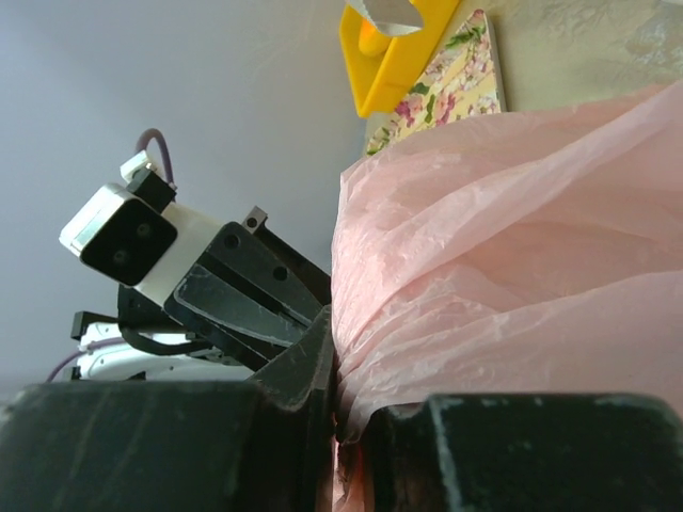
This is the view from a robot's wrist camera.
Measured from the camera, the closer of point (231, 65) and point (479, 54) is point (479, 54).
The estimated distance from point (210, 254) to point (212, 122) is 54.8 centimetres.
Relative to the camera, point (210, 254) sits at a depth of 22.2 centimetres.
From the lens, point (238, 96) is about 69.8 centimetres away.
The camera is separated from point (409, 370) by 8.5 centimetres.
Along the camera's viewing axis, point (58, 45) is 60.5 centimetres out.
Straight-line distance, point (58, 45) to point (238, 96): 26.0 centimetres.
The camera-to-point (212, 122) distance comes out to 69.5 centimetres.
